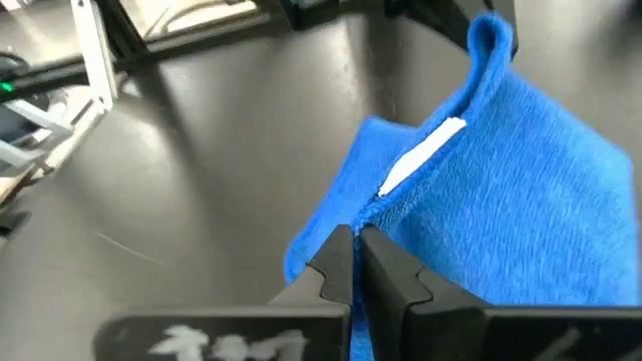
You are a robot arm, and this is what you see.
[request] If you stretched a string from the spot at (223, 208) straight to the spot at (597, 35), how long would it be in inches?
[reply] about 14.0 in
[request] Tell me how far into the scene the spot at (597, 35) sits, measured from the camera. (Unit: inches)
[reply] about 11.4 in
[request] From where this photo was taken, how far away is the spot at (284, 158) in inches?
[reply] about 10.2 in
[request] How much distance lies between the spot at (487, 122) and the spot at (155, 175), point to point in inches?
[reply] about 10.0 in
